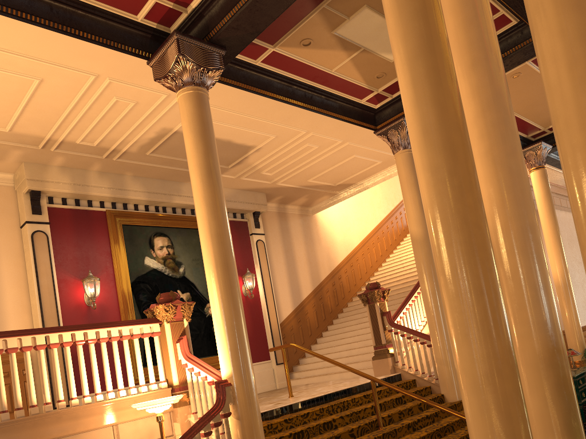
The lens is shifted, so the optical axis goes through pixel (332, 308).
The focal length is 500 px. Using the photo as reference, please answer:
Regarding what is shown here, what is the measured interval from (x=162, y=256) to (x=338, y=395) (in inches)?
200

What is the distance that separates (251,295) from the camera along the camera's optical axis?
1159 centimetres

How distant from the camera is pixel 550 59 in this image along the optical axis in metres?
2.47

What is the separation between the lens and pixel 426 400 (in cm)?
651

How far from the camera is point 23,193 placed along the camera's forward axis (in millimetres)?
8628

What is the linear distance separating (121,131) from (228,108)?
1.78 meters

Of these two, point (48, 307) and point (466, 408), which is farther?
point (48, 307)

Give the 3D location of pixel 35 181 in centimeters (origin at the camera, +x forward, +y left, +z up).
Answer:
(854, 513, 217)

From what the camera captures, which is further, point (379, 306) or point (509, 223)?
point (379, 306)

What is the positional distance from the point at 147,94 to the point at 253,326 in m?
5.83

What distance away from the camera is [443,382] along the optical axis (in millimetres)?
8436

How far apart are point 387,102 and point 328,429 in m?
5.57

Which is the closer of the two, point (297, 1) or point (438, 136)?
point (438, 136)

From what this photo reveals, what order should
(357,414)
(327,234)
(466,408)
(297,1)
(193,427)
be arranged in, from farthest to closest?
1. (327,234)
2. (357,414)
3. (297,1)
4. (193,427)
5. (466,408)

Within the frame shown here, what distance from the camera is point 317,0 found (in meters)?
5.80

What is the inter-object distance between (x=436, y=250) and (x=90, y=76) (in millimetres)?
5908

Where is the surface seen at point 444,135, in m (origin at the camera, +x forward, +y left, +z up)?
(2.91, -0.64, 1.01)

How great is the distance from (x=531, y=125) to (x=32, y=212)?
33.2 feet

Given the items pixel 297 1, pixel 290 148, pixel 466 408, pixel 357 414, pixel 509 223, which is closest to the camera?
pixel 466 408

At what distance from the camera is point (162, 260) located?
1036 centimetres

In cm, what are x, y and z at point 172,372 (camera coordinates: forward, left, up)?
(616, 197, -80)

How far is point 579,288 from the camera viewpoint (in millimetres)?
18351

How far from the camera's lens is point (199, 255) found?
1103 cm
